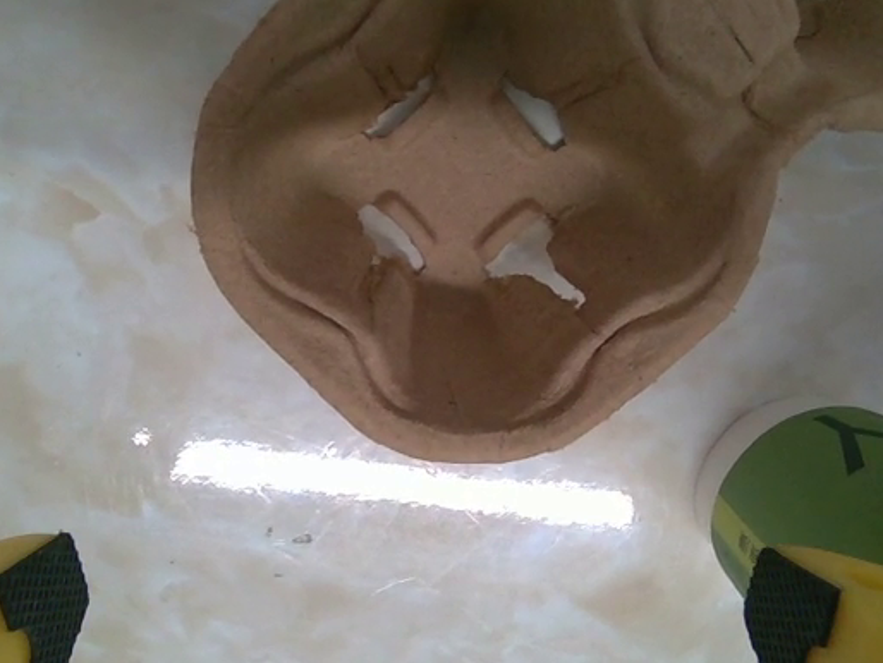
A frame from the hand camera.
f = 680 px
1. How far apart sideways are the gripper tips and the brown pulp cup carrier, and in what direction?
The side-to-side move that centers the gripper on the brown pulp cup carrier is 4.7 centimeters right.
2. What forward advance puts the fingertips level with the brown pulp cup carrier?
Moving straight along its axis, the tool tip reaches the level of the brown pulp cup carrier after 6.8 centimeters.
